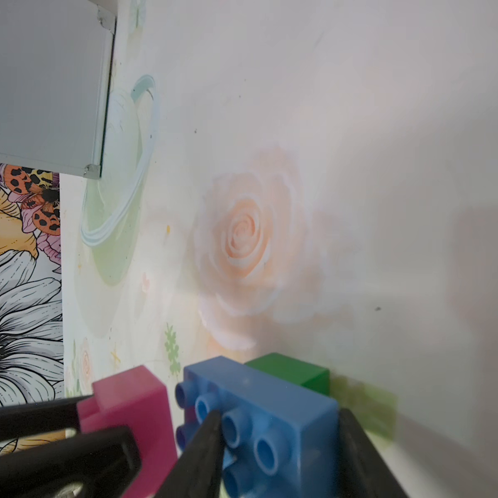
tcp to the dark green brick at (x=299, y=372) along the approach axis, how far
I need it in meters. A rough figure will do. Leave out the unit. -> 0.02
how much distance between gripper fingers and the light-blue brick at (x=279, y=419)
I need it in meters. A rough figure will do. Leave out the unit. -> 0.01
